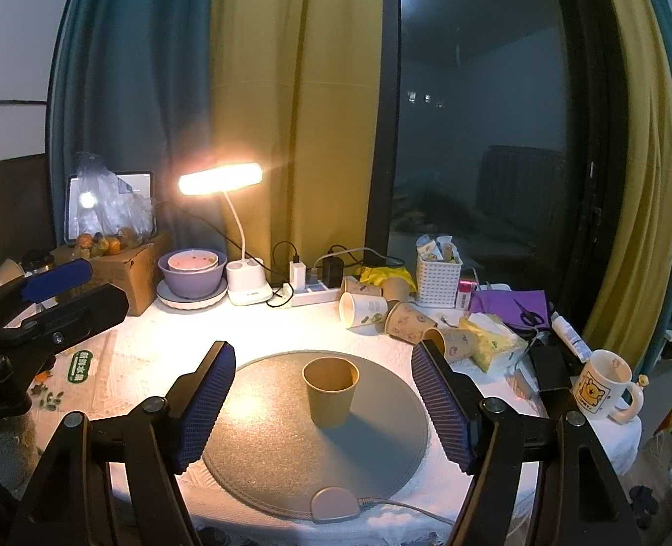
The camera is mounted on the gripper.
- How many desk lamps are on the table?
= One desk lamp.
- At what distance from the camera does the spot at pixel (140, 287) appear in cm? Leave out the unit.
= 56.3
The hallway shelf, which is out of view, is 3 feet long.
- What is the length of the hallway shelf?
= The hallway shelf is 3 feet long.
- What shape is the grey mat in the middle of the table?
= The grey mat is round.
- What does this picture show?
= A robot gripper faces a cluttered table with a white cover, where a paper cup stands on a mat among a lamp, more cups and other household items.
